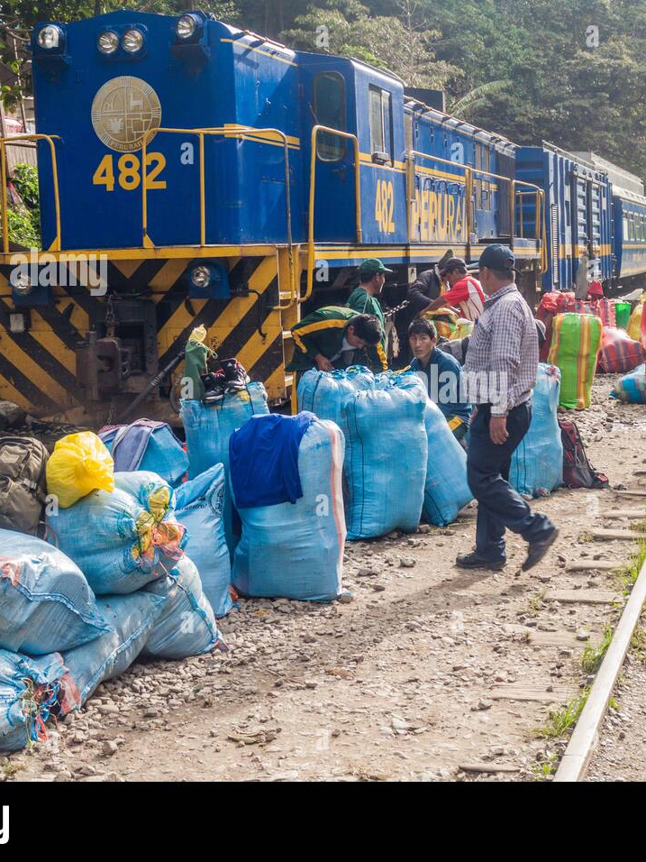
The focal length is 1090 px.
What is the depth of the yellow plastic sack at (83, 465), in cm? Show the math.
Endpoints: (73, 433), (73, 505)
Actual span: about 29.7 cm
Apparent span = 505 - 433 = 72 px
Depth = focal length * actual span / apparent span = 1090 * 29.7 / 72 = 449.6 cm
